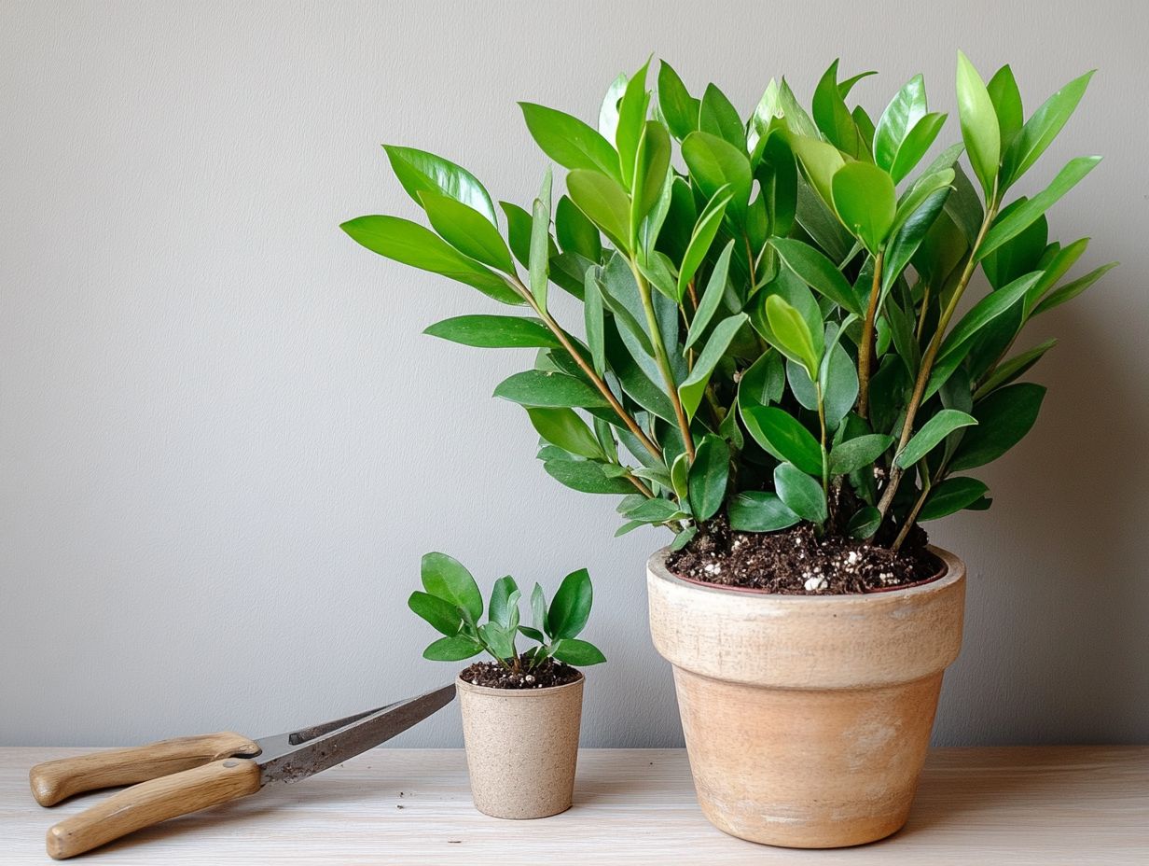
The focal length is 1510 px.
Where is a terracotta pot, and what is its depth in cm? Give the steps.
Position in the image: (808, 701)
Edges: (679, 698), (936, 705)
Apparent size = √((936 - 679)² + (705 - 698)²) = 257 px
Real size ≈ 14.7 cm
Depth = focal length × real size / apparent size = 1510 × 14.7 / 257 = 86.4 cm
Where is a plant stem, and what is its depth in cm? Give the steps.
Position in the image: (933, 355)
Edges: (878, 510), (995, 182)
Apparent size = √((995 - 878)² + (510 - 182)²) = 348 px
Real size ≈ 20.2 cm
Depth = focal length × real size / apparent size = 1510 × 20.2 / 348 = 87.6 cm
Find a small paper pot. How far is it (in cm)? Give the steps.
Position in the image: (520, 747)
Edges: (518, 689), (525, 817)
Apparent size = √((525 - 518)² + (817 - 689)²) = 128 px
Real size ≈ 7.9 cm
Depth = focal length × real size / apparent size = 1510 × 7.9 / 128 = 93.2 cm
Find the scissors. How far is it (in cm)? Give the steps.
Position in the image: (204, 770)
Edges: (43, 804), (453, 697)
Apparent size = √((453 - 43)² + (804 - 697)²) = 424 px
Real size ≈ 26.6 cm
Depth = focal length × real size / apparent size = 1510 × 26.6 / 424 = 94.7 cm
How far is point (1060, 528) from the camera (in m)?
1.07
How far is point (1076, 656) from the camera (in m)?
1.08
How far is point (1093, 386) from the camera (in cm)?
106.5
